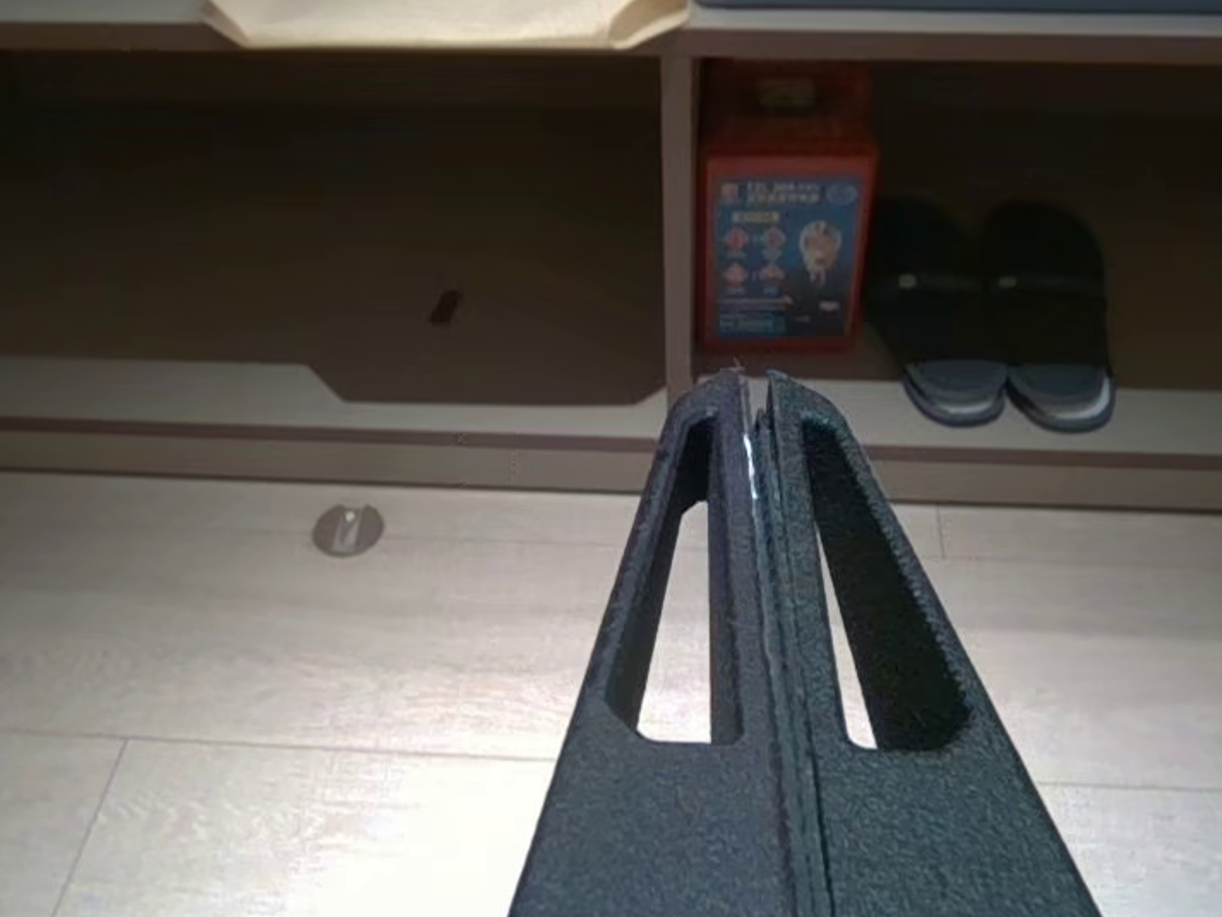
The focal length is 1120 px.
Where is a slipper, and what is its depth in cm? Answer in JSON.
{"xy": [1042, 251], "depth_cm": 100.4}
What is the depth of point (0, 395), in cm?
97.0
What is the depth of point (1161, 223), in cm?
108.6
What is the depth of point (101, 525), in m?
0.96
